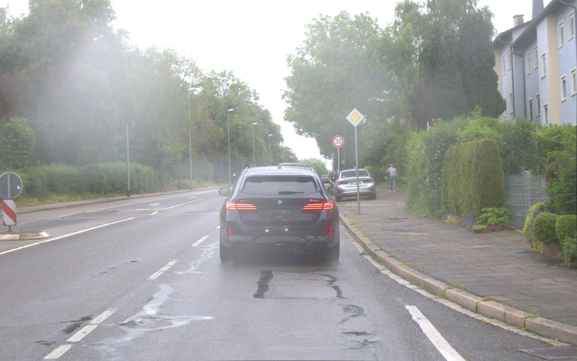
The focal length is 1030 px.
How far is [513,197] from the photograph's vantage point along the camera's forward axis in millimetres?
21032

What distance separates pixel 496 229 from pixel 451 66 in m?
35.4

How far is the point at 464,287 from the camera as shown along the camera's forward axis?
11.9 metres

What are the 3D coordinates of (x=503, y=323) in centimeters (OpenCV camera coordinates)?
(216, 145, 1025)

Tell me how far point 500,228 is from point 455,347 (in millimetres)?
12100

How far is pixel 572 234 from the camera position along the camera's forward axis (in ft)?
44.5

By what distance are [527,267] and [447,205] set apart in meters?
12.6

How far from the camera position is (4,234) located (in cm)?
2277

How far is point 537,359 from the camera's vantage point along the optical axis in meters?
8.42

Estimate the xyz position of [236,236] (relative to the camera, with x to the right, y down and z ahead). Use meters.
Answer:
(-0.74, 0.86, 15.09)

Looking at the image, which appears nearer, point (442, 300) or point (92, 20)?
point (442, 300)

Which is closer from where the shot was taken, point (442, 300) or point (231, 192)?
point (442, 300)

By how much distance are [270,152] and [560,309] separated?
5.91 meters

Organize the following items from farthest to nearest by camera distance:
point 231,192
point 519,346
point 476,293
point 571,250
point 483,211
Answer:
point 483,211, point 231,192, point 571,250, point 476,293, point 519,346

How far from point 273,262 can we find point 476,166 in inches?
329

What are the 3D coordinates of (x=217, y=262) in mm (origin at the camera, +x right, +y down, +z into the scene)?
(-1012, 1240, 15043)

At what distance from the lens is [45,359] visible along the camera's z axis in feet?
27.0

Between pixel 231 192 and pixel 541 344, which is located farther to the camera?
pixel 231 192

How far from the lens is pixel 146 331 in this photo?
9693 millimetres

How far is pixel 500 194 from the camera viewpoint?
2089 centimetres

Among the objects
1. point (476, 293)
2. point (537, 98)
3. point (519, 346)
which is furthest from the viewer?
point (537, 98)

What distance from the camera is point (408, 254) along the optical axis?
640 inches

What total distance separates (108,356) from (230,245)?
271 inches
